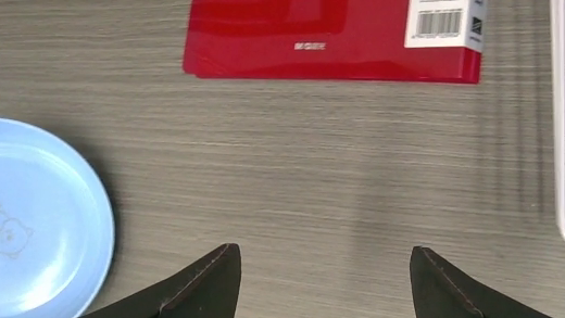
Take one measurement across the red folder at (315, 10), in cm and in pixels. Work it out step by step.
Actual span ≈ 24.1 cm
Edge pixels: (191, 8), (485, 14)
Span in pixels = √((485 − 191)² + (14 − 8)²) = 294 px
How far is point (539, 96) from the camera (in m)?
0.29
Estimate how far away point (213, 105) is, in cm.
35.6
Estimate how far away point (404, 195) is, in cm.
30.9
